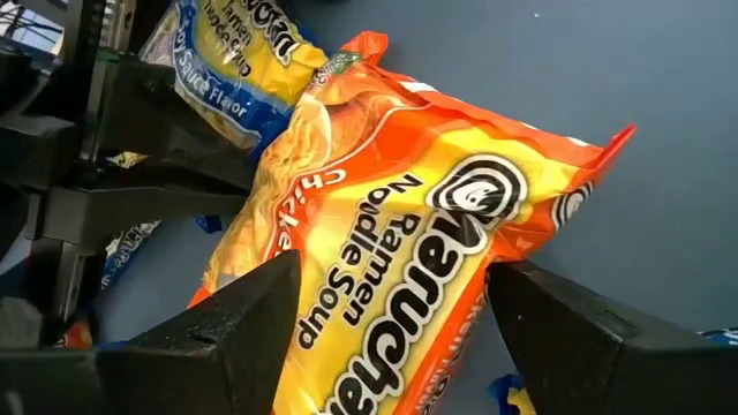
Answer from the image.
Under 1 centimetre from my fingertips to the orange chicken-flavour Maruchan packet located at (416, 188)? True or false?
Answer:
false
